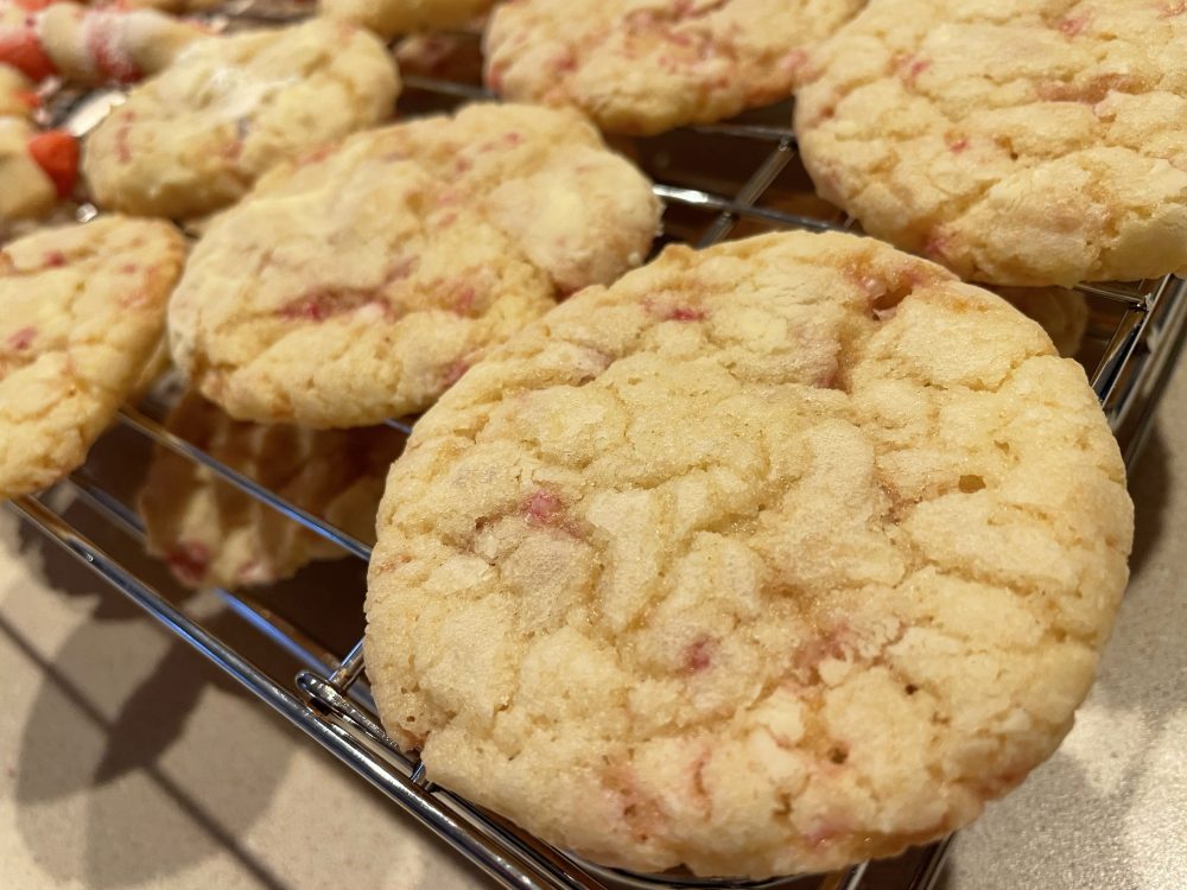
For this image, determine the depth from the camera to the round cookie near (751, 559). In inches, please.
Around 5.2 inches.
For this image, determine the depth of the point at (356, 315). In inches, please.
Around 6.9 inches.
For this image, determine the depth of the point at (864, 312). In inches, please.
Around 5.8 inches.
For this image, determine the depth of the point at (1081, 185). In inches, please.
Around 5.8 inches.
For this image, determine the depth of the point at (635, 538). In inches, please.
Around 5.3 inches.
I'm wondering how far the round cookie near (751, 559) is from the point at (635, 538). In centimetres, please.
Approximately 1.2 centimetres.
